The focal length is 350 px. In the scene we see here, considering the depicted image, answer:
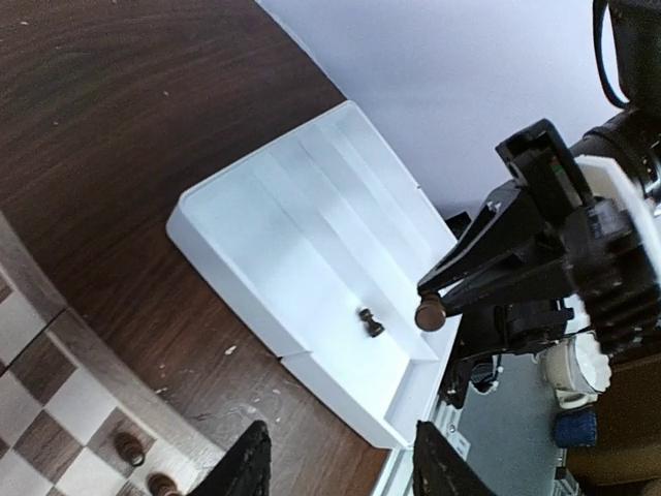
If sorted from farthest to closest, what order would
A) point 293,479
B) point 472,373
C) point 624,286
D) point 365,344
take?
point 472,373 > point 365,344 > point 293,479 > point 624,286

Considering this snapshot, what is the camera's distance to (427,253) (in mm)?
445

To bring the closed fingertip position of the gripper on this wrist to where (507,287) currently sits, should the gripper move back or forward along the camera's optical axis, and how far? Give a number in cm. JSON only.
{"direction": "forward", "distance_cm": 6.2}

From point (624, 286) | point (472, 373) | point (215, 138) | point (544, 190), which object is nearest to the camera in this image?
point (624, 286)

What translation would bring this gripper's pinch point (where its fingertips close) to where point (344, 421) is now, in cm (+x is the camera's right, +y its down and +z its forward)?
(0.3, 8.6, 18.2)

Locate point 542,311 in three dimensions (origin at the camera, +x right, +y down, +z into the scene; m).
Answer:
(0.213, 0.056, 0.321)

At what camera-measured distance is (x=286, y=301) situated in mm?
280

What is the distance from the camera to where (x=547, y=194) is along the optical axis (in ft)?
0.44

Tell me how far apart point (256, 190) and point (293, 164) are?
5.0 cm

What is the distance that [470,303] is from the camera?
0.17m

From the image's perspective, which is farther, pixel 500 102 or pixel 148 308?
pixel 500 102

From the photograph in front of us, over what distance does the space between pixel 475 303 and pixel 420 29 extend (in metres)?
0.43

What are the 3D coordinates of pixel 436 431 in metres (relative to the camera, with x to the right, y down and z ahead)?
(0.026, 0.046, 0.083)

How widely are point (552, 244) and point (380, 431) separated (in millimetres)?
198

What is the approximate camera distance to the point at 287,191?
1.032 feet

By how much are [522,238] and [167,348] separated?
219 millimetres

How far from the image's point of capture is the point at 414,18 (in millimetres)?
407

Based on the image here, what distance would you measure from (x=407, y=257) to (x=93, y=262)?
0.32 m

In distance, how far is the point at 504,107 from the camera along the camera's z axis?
43.5 cm

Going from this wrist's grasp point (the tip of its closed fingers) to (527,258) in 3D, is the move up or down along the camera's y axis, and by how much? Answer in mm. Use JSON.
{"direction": "up", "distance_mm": 53}

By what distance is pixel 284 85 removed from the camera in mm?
383

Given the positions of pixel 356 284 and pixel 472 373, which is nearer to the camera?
pixel 356 284

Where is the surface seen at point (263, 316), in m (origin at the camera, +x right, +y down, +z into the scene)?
(-0.052, 0.040, 0.232)

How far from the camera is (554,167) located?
0.13 m

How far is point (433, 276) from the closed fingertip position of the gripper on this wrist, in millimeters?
106

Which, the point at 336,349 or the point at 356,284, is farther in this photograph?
the point at 356,284

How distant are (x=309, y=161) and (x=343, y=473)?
29.2 centimetres
